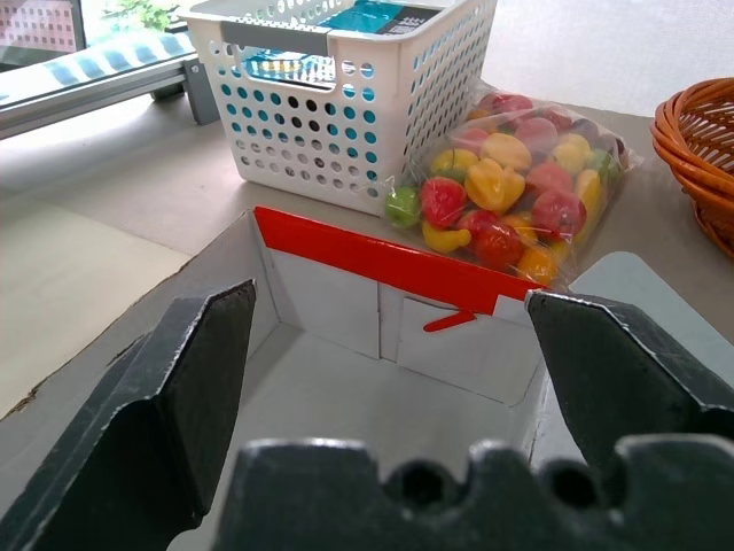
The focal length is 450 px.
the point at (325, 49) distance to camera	263 millimetres
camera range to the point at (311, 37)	263 millimetres
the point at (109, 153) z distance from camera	437 millimetres
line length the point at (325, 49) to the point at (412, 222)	121 millimetres
